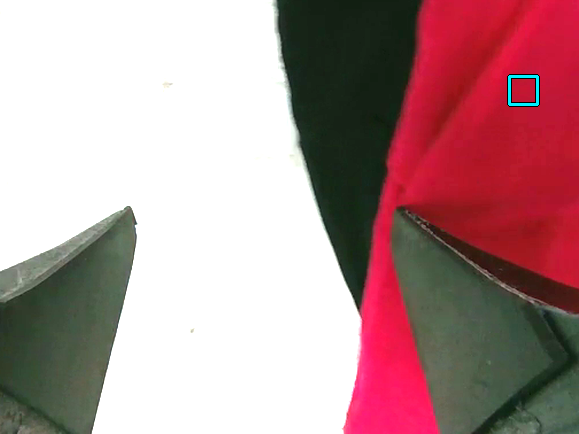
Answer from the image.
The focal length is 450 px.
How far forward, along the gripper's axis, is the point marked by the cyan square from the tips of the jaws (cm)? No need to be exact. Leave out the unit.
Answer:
2
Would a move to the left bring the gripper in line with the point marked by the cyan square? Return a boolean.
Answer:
false
